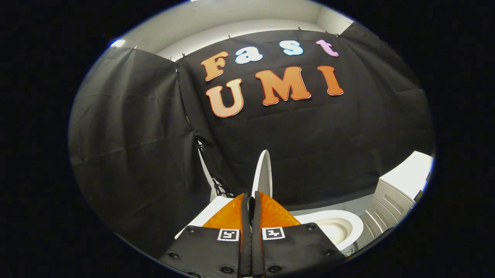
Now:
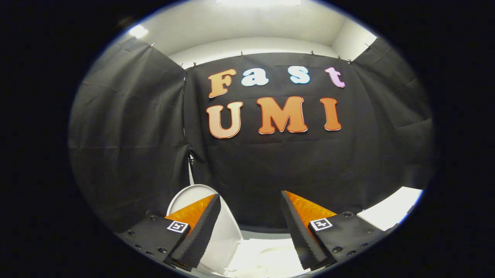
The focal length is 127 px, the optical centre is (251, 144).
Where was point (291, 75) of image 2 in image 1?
[283, 48]
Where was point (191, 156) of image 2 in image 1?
[199, 142]
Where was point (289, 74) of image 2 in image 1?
[281, 48]
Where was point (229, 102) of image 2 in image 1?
[227, 81]
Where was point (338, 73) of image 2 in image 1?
[329, 44]
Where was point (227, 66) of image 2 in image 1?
[217, 50]
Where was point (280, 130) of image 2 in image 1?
[285, 99]
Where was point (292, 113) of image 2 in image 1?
[293, 82]
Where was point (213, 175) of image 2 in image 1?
[224, 157]
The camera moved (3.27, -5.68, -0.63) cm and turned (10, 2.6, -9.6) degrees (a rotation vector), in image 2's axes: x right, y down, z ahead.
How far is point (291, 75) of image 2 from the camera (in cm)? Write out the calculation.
Same point in image 1: (283, 48)
Lens distortion: too large to triangulate
Depth by eye ≈ 103.1 cm
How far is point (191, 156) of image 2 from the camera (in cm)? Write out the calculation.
Same point in image 1: (199, 142)
Lens distortion: too large to triangulate
Depth by eye ≈ 126.5 cm
